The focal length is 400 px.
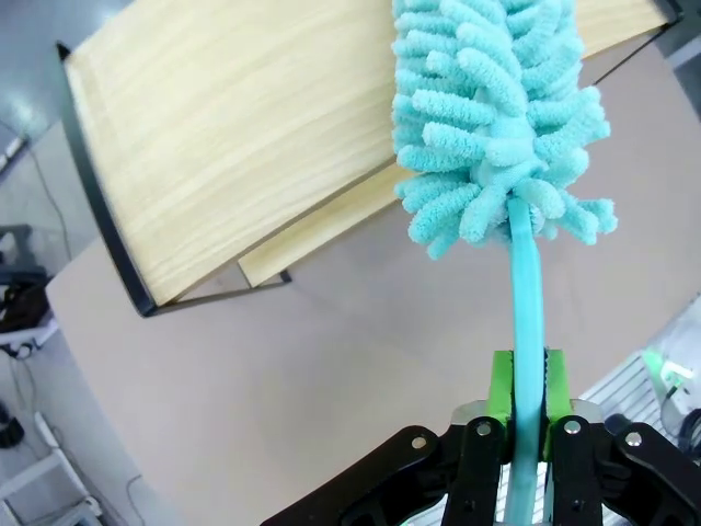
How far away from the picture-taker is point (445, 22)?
0.127 meters

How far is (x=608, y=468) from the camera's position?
0.081 metres

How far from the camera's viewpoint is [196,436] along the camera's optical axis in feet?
1.616

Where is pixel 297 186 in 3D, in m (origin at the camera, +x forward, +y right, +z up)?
(0.188, -0.026, 0.040)

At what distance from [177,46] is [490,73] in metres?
0.158

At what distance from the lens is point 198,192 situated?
0.596ft

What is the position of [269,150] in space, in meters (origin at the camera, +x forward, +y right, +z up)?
(0.185, -0.039, 0.058)

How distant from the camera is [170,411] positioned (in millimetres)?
482

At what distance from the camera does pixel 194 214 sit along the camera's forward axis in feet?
0.597

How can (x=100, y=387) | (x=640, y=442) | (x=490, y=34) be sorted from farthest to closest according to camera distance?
1. (x=100, y=387)
2. (x=490, y=34)
3. (x=640, y=442)

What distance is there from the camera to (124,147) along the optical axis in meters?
0.173

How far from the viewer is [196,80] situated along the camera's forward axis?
6.95 inches

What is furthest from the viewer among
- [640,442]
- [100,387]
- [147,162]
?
[100,387]

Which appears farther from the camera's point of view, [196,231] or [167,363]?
[167,363]

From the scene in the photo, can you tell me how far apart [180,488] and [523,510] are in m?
0.542

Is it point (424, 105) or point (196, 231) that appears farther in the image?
point (196, 231)

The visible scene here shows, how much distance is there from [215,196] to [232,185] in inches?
0.40

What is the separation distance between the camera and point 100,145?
0.170 metres

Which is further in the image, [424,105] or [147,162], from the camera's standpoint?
[147,162]

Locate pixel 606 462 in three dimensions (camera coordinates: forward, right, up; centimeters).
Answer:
(8.2, 6.9, -5.2)

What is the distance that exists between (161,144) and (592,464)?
0.215 m

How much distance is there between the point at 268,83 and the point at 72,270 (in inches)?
16.63

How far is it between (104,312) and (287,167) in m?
0.410
